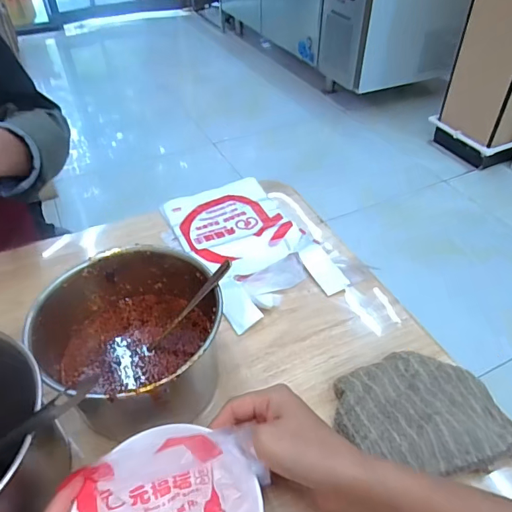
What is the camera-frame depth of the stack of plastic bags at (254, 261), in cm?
57.9
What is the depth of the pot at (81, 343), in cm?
41.2
